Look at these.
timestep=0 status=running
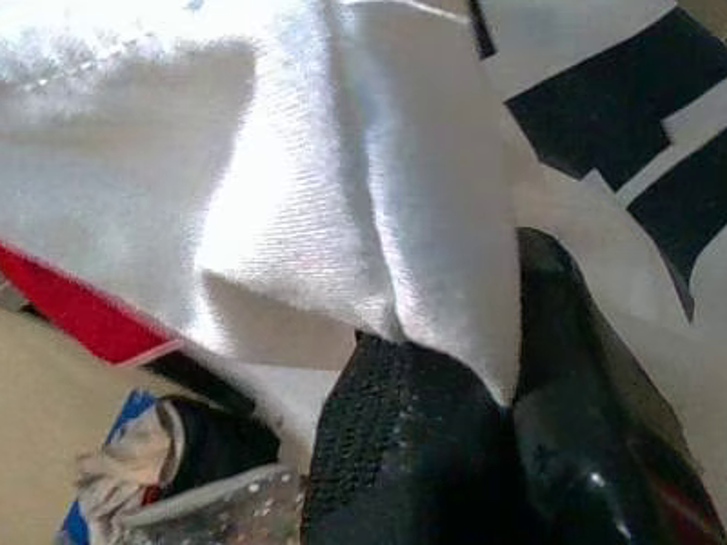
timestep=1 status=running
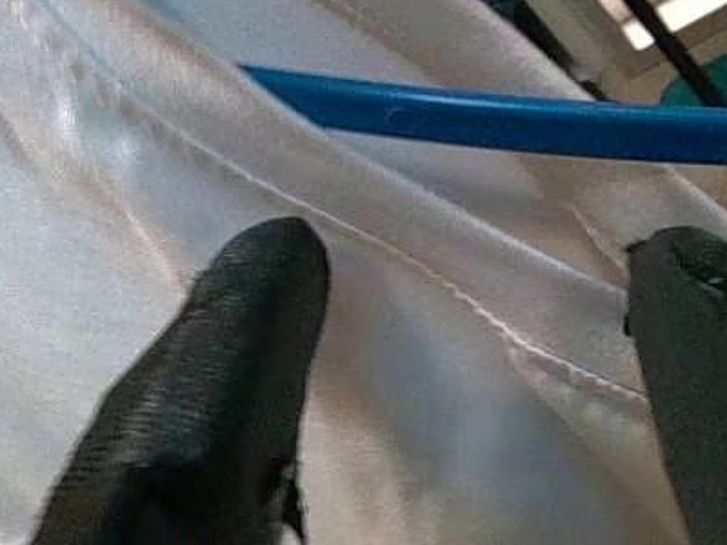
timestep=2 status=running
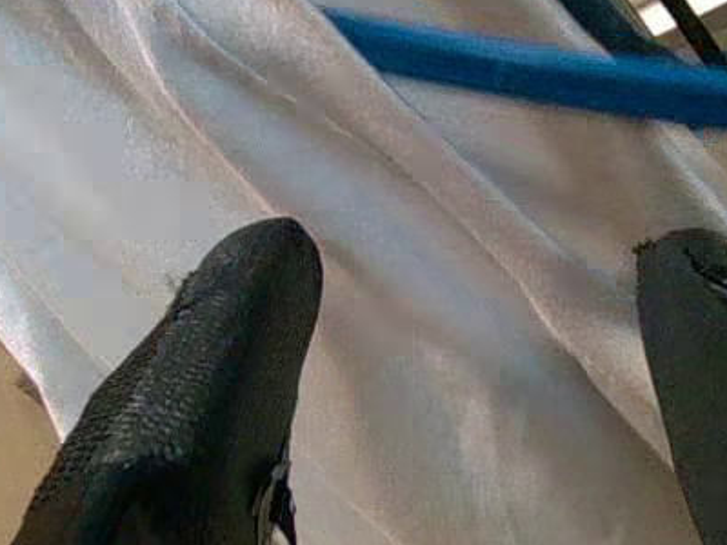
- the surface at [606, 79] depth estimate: 9 centimeters
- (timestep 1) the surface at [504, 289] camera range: 11 centimeters
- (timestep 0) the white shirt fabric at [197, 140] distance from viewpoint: 7 centimeters
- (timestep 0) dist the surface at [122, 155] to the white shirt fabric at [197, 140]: 1 centimeter
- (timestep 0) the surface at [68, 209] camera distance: 9 centimeters
